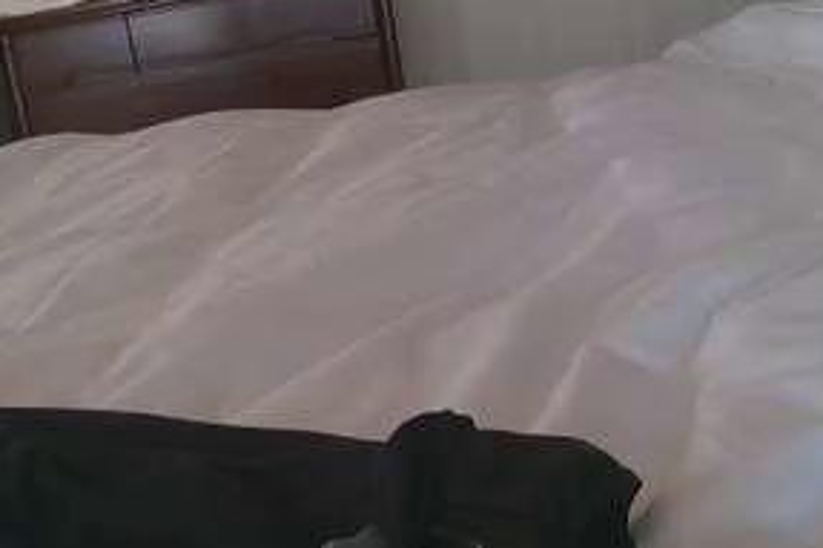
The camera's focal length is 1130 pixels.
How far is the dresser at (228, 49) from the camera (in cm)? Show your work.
True size ≈ 114.2 cm
Edges: (11, 89), (395, 19)
Apparent size = √((395 − 11)² + (89 − 19)²) = 390 px
Depth = focal length × true size / apparent size = 1130 × 114.2 / 390 = 330.9 cm
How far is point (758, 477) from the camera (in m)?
0.380
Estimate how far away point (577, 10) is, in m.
3.577
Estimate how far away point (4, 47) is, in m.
3.269
